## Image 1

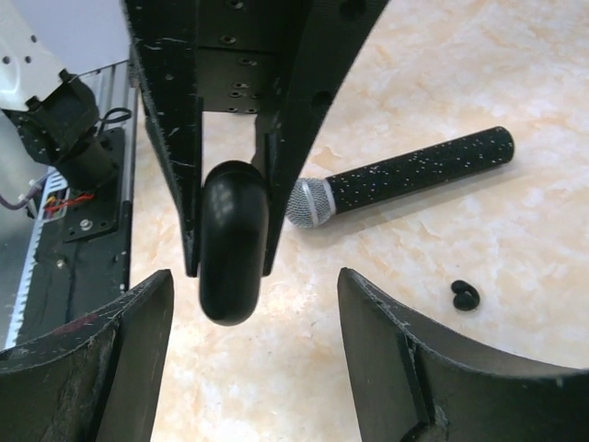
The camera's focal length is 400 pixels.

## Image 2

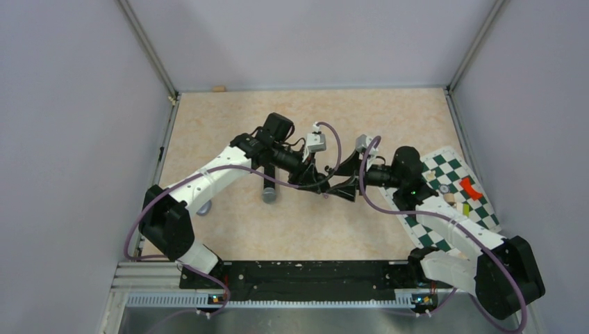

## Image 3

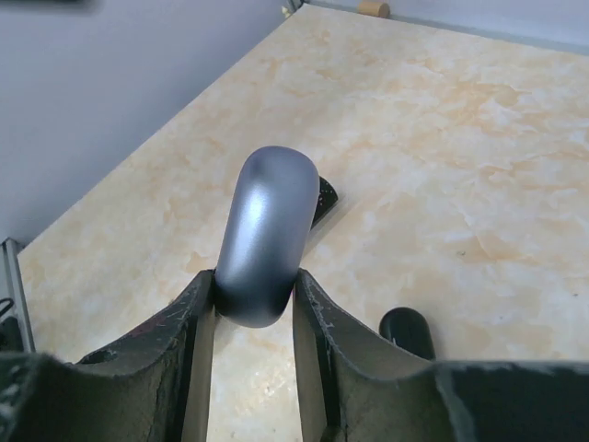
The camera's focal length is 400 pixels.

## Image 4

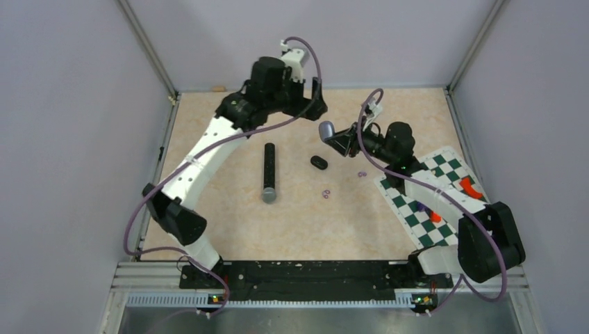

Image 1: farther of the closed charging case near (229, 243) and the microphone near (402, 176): The microphone.
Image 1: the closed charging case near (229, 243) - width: 24 millimeters.
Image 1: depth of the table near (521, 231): 361 millimeters.
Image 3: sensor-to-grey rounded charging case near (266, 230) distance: 117 millimeters.
